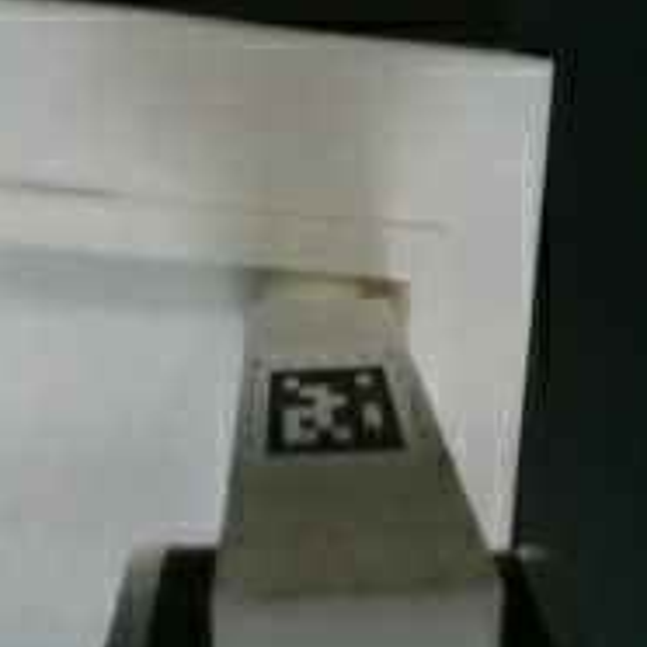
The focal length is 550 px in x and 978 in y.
3D distance between point (x=387, y=370) and point (x=5, y=74)	85 mm.
point (x=387, y=370) camera range	92 mm.
viewer distance to point (x=19, y=182)	114 mm.
point (x=213, y=50) depth	112 mm.
